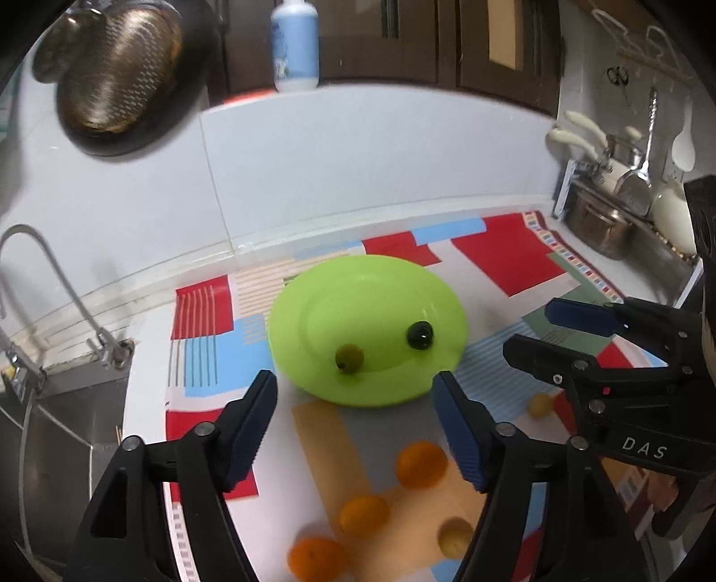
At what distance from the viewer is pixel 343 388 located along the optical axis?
0.785 feet

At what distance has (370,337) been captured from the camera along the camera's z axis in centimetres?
29.3

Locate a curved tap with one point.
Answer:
[63,280]

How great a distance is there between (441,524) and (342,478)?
0.091 m

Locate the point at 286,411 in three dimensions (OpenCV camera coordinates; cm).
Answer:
(-6.4, 10.1, 23.7)

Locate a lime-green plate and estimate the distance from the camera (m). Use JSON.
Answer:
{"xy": [358, 296], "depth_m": 0.338}

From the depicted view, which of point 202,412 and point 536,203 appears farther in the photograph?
point 536,203

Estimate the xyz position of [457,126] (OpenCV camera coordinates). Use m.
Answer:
(0.162, -0.277, 0.345)

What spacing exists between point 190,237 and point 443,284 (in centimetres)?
34.4

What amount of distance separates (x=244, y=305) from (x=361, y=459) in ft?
0.784

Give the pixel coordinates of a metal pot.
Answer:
(600, 224)

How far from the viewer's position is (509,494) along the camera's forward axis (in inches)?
1.79

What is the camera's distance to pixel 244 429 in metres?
0.076

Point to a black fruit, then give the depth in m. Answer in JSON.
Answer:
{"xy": [419, 336], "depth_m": 0.263}

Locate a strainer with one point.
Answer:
(117, 72)

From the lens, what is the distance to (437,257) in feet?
1.332

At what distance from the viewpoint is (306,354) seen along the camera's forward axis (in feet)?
0.883

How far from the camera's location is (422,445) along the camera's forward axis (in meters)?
0.179

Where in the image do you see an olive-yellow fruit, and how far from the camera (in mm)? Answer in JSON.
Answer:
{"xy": [349, 357], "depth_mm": 249}

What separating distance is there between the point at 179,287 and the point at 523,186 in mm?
675

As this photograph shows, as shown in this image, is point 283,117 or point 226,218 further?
point 226,218

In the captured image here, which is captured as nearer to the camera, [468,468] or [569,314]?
[468,468]

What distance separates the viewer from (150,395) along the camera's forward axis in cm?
24.0
